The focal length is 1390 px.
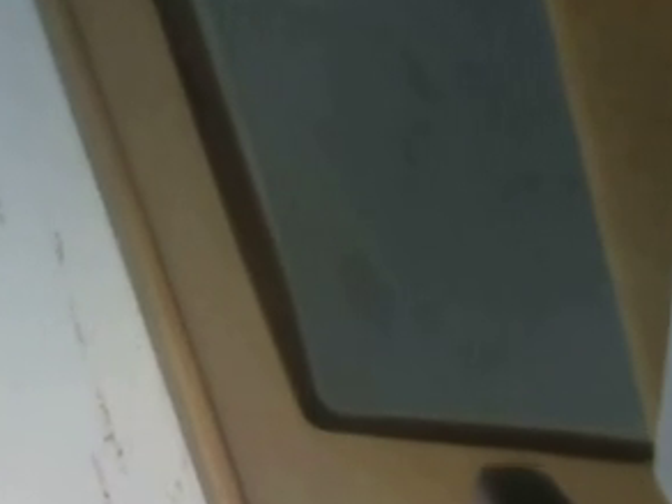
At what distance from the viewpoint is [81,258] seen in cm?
28.0

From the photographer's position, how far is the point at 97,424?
0.927 feet

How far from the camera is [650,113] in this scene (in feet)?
0.383

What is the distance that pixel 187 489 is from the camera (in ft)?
0.998

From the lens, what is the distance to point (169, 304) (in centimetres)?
28.5

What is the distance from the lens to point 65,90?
0.277m

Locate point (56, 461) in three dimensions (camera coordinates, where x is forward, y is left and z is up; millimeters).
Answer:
(273, 56, -42)

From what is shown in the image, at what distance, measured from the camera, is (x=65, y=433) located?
0.275 m

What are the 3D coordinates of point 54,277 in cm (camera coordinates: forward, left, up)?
(27.4, 5.6, -0.5)

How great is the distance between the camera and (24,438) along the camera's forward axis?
0.267 meters

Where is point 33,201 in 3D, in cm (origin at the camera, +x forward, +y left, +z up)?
(27.0, 6.0, 1.0)

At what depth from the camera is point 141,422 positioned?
293mm
